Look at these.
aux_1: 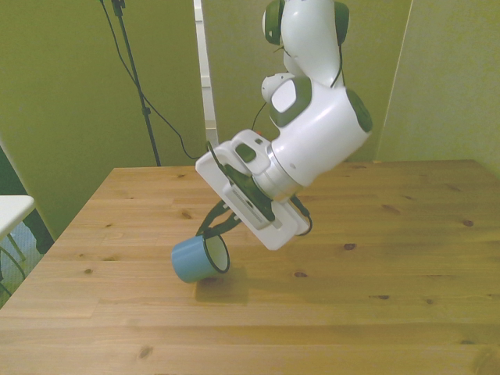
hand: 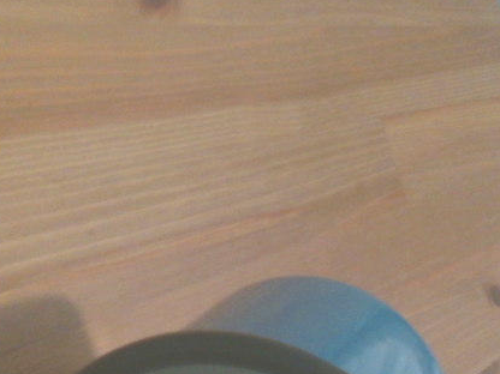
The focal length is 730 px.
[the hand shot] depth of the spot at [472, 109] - 43 cm.
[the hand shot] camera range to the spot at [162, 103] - 26 cm.
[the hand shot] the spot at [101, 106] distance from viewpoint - 24 cm.
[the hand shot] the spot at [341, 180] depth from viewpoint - 32 cm.
